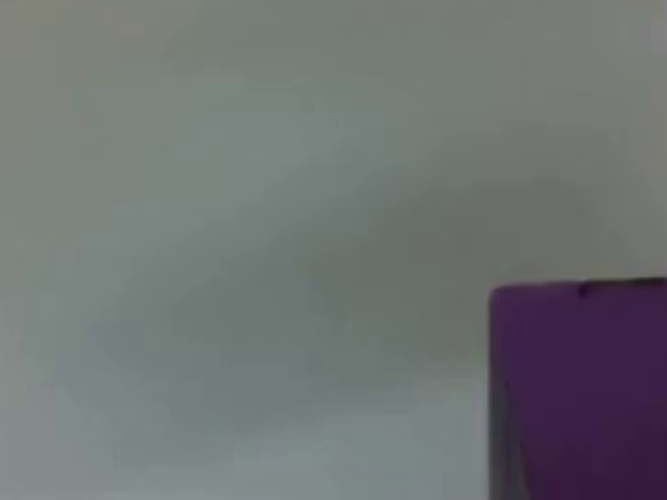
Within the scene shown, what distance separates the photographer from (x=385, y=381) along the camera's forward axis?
1.179ft

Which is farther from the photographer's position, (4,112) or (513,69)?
(513,69)

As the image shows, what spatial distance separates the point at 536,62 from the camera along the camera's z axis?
1.239ft

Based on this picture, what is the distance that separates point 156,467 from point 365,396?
69 millimetres

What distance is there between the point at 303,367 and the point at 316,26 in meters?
0.11

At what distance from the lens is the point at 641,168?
386mm

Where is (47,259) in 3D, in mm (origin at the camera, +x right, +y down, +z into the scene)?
(-86, 3, 334)

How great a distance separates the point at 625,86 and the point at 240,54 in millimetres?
128

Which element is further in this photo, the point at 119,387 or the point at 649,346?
the point at 119,387

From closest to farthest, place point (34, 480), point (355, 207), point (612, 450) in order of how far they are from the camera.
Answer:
point (612, 450), point (34, 480), point (355, 207)

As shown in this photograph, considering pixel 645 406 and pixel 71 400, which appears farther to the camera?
pixel 71 400

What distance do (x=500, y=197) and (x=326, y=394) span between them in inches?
3.36

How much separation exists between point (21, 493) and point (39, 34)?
13.8 centimetres

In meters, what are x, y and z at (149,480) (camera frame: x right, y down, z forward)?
(-0.056, 0.070, 0.338)

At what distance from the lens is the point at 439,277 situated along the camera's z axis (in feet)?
1.20

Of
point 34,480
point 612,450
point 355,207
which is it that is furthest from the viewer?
point 355,207

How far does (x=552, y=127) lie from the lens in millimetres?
378

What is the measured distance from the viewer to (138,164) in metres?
0.34

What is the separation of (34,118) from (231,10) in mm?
70

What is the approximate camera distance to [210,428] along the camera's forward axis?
344 millimetres

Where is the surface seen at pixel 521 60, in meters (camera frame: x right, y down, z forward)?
(0.060, -0.061, 0.376)

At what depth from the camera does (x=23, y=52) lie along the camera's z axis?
0.34 m

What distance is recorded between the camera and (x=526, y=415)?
0.12m
